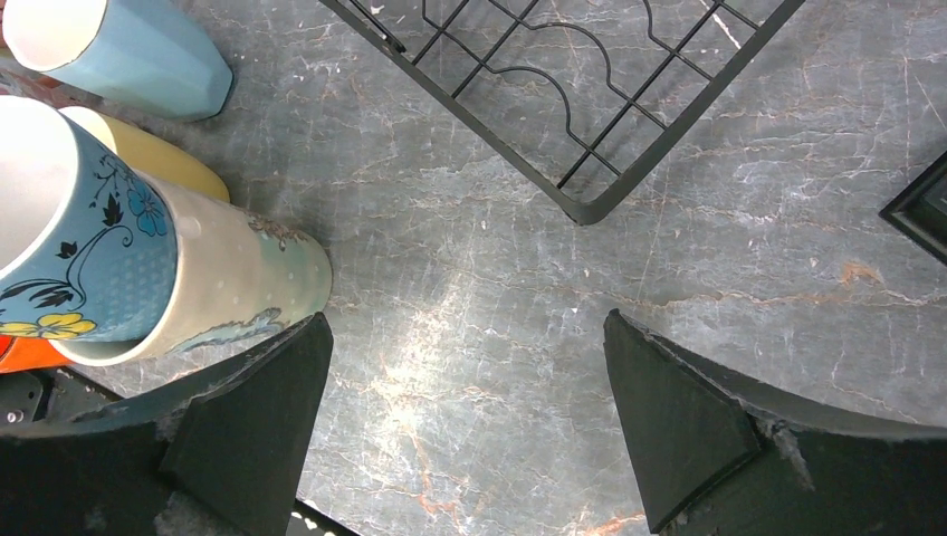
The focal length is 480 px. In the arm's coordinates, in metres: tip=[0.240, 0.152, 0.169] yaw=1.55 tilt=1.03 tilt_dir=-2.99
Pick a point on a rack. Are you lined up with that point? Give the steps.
Rack: pixel (632, 134)
Spot straight below the gripper: (538, 324)
Offset right in the image: about 0.062 m
Offset up in the image: about 0.116 m
Image right, in the arm's axes = (cos(yaw), sin(yaw)) = (cos(1.55), sin(1.55)) = (0.021, 1.000)
Image up, in the arm's axes = (-sin(yaw), cos(yaw)) = (-1.000, 0.021)
Move = offset right * image right + offset up * image up = 0.062 * (0.021, 1.000) + 0.116 * (-1.000, 0.021) = (-0.115, 0.064) m
Goal = tip + move = (0.240, 0.152) + (-0.115, 0.064) = (0.125, 0.216) m
Length of the move = sqrt((-0.115)^2 + 0.064^2) = 0.132 m
Lined up (within 0.02 m)? 0.132 >= 0.02, so no
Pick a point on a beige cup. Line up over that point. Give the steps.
Beige cup: pixel (255, 270)
Spot straight below the gripper: (538, 324)
Offset right in the image: about -0.141 m
Offset up in the image: about 0.029 m
Image right, in the arm's axes = (cos(yaw), sin(yaw)) = (cos(1.55), sin(1.55)) = (0.021, 1.000)
Image up, in the arm's axes = (-sin(yaw), cos(yaw)) = (-1.000, 0.021)
Move = offset right * image right + offset up * image up = -0.141 * (0.021, 1.000) + 0.029 * (-1.000, 0.021) = (-0.032, -0.140) m
Goal = tip + move = (0.240, 0.152) + (-0.032, -0.140) = (0.208, 0.012) m
Length of the move = sqrt((-0.032)^2 + (-0.140)^2) = 0.144 m
Lined up before moving (within 0.02 m)? 0.144 >= 0.02, so no
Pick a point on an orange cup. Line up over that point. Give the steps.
Orange cup: pixel (28, 354)
Spot straight below the gripper: (538, 324)
Offset right in the image: about -0.332 m
Offset up in the image: about -0.019 m
Image right, in the arm's axes = (cos(yaw), sin(yaw)) = (cos(1.55), sin(1.55)) = (0.021, 1.000)
Image up, in the arm's axes = (-sin(yaw), cos(yaw)) = (-1.000, 0.021)
Move = offset right * image right + offset up * image up = -0.332 * (0.021, 1.000) + (-0.019) * (-1.000, 0.021) = (0.012, -0.332) m
Goal = tip + move = (0.240, 0.152) + (0.012, -0.332) = (0.252, -0.180) m
Length of the move = sqrt(0.012^2 + (-0.332)^2) = 0.332 m
Lined up before moving (within 0.02 m)? 0.332 >= 0.02, so no
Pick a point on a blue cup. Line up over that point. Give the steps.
Blue cup: pixel (87, 229)
Spot straight below the gripper: (538, 324)
Offset right in the image: about -0.127 m
Offset up in the image: about 0.032 m
Image right, in the arm's axes = (cos(yaw), sin(yaw)) = (cos(1.55), sin(1.55)) = (0.021, 1.000)
Image up, in the arm's axes = (-sin(yaw), cos(yaw)) = (-1.000, 0.021)
Move = offset right * image right + offset up * image up = -0.127 * (0.021, 1.000) + 0.032 * (-1.000, 0.021) = (-0.035, -0.126) m
Goal = tip + move = (0.240, 0.152) + (-0.035, -0.126) = (0.205, 0.026) m
Length of the move = sqrt((-0.035)^2 + (-0.126)^2) = 0.131 m
Lined up before moving (within 0.02 m)? 0.131 >= 0.02, so no
